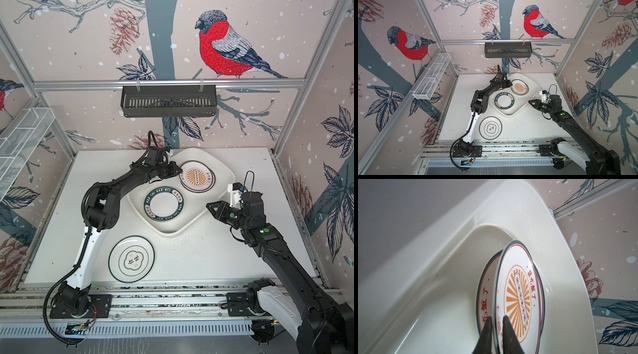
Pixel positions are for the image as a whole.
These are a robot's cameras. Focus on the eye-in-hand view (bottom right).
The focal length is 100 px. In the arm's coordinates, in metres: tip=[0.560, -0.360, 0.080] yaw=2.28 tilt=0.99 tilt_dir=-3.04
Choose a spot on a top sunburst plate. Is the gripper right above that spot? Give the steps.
Top sunburst plate: at (518, 300)
Going straight down, the gripper lands at: (496, 321)
Error right in the picture: about 0.069 m
Error up in the picture: about 0.016 m
Picture right, in the arm's axes = (cos(yaw), sin(yaw)) = (cos(2.28), sin(2.28)) = (-0.651, 0.759)
Picture up, in the arm's axes = (-sin(yaw), cos(yaw)) = (-0.759, -0.651)
Move = error right * picture right + error up * picture up = 0.069 * (-0.651, 0.759) + 0.016 * (-0.759, -0.651) = (-0.057, 0.042) m
New position = tip + move = (0.560, -0.360) + (-0.057, 0.042) = (0.503, -0.318) m
Distance to move = sqrt((-0.057)^2 + 0.042^2) = 0.071 m
Lined up (within 0.02 m)? 0.071 >= 0.02, so no
